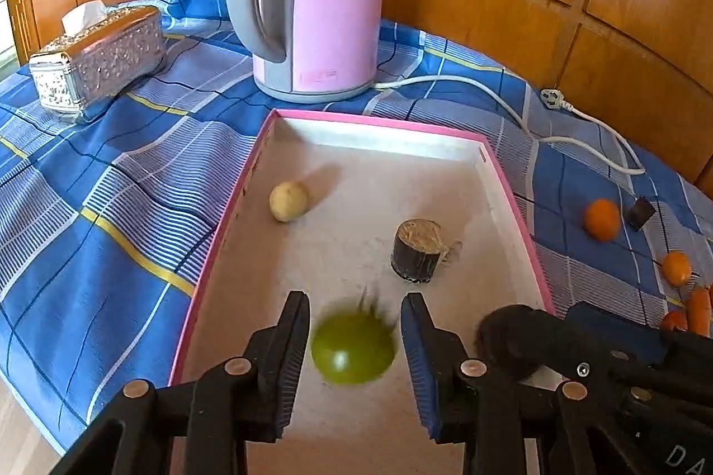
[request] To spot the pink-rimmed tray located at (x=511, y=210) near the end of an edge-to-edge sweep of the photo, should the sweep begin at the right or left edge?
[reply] left
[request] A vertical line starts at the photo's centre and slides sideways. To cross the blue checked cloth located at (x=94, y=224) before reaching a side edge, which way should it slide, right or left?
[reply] left
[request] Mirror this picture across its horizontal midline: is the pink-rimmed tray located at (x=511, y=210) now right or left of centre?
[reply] right
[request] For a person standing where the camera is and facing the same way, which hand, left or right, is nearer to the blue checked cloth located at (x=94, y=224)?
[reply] left
